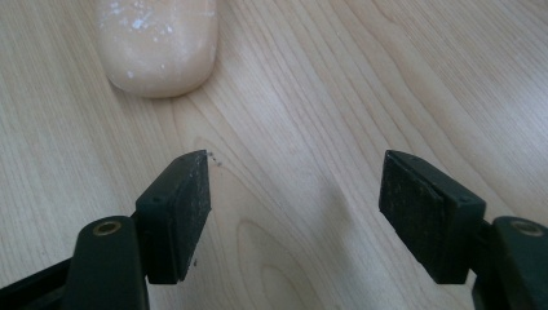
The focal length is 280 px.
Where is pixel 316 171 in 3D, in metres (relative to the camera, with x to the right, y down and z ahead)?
(0.020, 0.008, 0.135)

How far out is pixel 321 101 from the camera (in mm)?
146

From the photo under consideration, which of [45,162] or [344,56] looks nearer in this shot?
[45,162]

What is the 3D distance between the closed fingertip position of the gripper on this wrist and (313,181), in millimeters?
25

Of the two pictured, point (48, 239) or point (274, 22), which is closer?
point (48, 239)

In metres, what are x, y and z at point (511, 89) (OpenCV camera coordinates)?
(0.132, -0.036, 0.154)

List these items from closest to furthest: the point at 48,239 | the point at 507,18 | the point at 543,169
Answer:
the point at 48,239
the point at 543,169
the point at 507,18

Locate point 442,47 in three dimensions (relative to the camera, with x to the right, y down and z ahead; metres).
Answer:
(0.097, -0.062, 0.160)

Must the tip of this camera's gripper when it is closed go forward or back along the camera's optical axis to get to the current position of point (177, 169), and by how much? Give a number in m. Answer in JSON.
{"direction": "back", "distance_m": 0.029}

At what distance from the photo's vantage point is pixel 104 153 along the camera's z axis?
0.437ft

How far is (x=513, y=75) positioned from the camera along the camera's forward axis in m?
0.157

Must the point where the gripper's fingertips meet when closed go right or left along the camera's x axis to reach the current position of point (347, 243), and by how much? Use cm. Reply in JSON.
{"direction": "right", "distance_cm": 2.4}

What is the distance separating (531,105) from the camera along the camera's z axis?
152 mm

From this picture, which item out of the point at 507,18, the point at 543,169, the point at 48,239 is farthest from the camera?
the point at 507,18

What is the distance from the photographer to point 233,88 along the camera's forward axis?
14.6 centimetres

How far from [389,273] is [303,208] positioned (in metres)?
0.047

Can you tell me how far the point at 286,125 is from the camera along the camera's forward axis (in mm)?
141

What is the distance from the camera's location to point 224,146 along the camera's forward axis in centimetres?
13.7

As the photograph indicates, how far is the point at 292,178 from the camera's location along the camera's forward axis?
13.4cm

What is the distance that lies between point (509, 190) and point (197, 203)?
0.489 feet

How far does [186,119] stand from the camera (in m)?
0.140

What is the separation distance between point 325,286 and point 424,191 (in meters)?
0.067

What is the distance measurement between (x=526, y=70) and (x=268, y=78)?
0.147m

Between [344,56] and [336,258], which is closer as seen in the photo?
[336,258]

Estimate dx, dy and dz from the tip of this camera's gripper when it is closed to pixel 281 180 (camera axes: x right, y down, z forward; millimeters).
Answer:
(-5, 6, 21)

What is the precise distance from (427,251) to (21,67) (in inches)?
7.80

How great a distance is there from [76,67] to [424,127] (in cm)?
18.3
